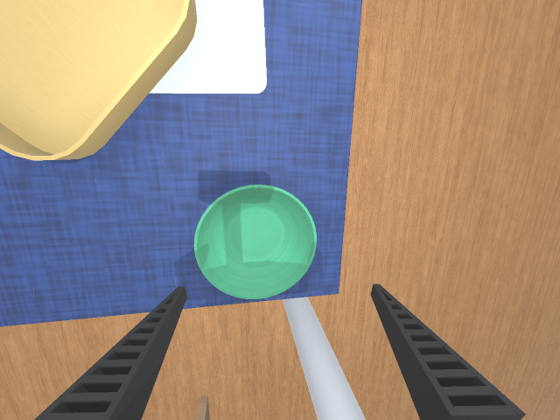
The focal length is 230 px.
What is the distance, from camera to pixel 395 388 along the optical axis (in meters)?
1.682

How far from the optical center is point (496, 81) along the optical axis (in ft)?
4.072

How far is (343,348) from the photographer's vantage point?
59.26 inches

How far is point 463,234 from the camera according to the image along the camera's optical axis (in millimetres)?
1450

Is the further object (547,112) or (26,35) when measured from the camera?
(547,112)

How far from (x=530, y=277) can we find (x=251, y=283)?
2317 mm

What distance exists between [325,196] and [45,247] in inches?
12.95

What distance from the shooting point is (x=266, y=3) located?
0.237 meters

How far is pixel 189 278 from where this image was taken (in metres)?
0.294

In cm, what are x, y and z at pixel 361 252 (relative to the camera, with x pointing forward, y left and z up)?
(135.3, -48.3, -25.1)

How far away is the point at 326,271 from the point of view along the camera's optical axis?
32.6 cm

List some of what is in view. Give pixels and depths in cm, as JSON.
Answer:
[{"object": "bowl", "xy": [255, 241], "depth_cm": 29.3}]

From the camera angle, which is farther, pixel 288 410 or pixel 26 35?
pixel 288 410

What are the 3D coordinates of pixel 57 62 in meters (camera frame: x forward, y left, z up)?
(0.217, 0.211, 0.140)

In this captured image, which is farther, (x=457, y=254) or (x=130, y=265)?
(x=457, y=254)

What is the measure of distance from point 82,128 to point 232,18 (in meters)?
0.189

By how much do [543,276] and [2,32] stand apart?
8.814 ft

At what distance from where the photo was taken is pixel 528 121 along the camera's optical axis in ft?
4.373
